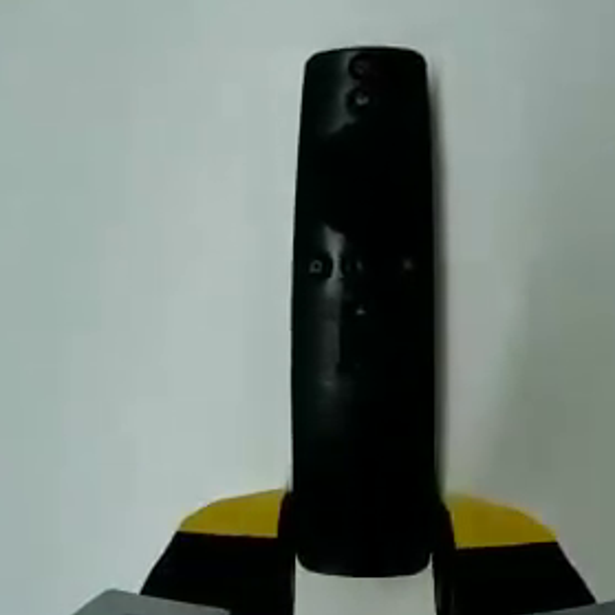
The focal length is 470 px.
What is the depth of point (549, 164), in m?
0.139
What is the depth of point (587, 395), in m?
0.127
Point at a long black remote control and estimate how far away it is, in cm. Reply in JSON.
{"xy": [364, 494], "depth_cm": 10.3}
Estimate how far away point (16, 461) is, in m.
0.131
